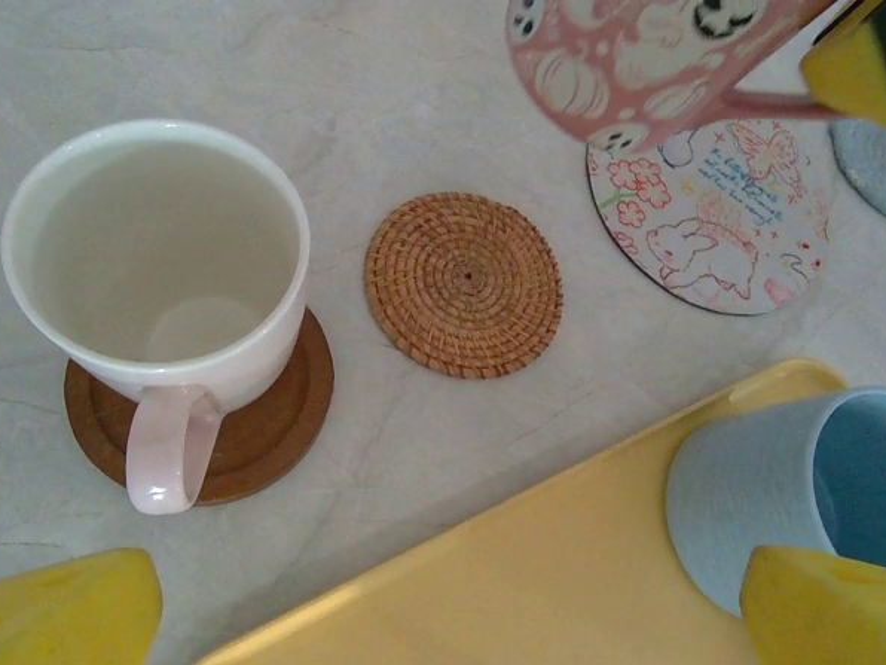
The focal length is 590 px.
how far forward must the claw go to be level with the white cup at pixel 153,238
(Unit: centimetres) Round it. Digits only.
14
Say whether the floral coaster at pixel 718,211 is left of the gripper. Reply YES or NO.
NO.
Camera view: the white cup at pixel 153,238 left or right of the gripper?
left
As the gripper's camera sees it, which way, up or down, to aim at the white cup at pixel 153,238?
up
Fingertips to the brown coaster at pixel 461,274, what's the distance (centimetres)? Round it. Digits only.
23
how far forward along the tool axis is the floral coaster at pixel 718,211 relative to the finger tips
(Unit: centimetres) Round it. Digits only.
30
